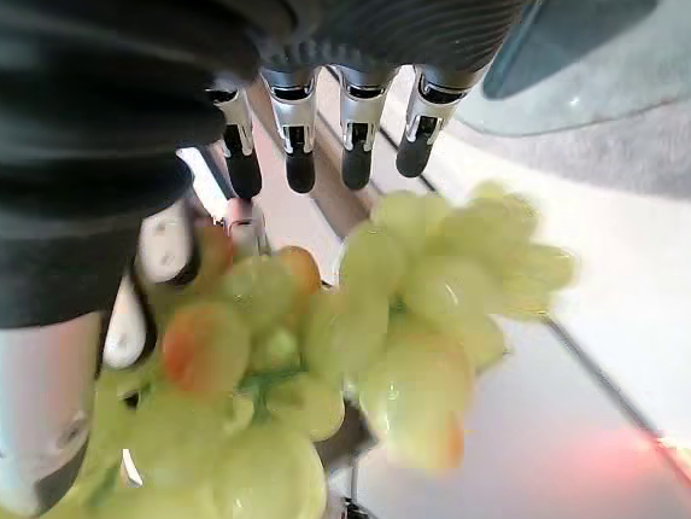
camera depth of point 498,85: 655 mm.
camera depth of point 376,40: 78 mm.
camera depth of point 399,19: 73 mm.
